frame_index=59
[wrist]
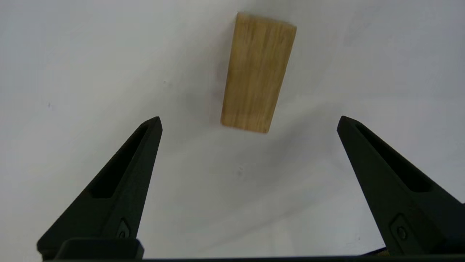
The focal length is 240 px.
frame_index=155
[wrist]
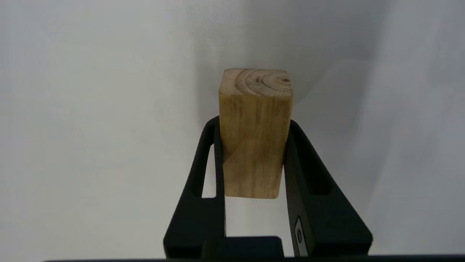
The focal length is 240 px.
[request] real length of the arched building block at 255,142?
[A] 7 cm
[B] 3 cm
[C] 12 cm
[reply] [A]
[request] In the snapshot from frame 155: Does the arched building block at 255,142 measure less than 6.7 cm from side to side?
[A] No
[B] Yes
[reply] [B]
